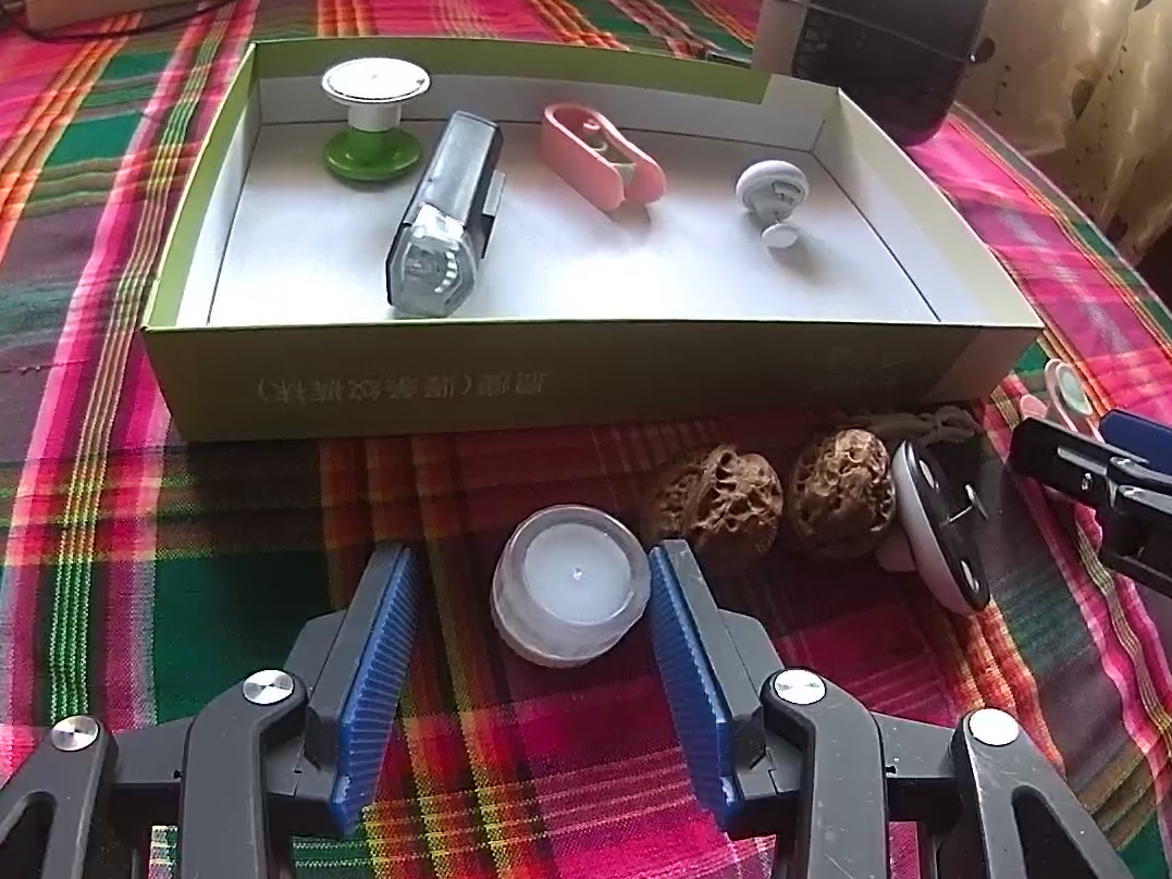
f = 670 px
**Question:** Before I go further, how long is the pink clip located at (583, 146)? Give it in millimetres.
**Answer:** 46mm.

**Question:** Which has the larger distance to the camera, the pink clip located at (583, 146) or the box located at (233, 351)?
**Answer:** The pink clip.

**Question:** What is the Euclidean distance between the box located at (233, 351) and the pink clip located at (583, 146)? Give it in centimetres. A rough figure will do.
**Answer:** 14cm.

